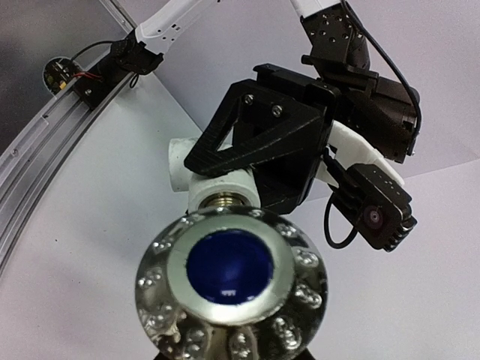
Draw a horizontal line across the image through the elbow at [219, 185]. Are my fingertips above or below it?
below
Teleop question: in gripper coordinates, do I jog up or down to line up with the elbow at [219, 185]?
up
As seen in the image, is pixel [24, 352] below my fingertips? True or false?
true
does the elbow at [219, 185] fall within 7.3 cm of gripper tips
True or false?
true
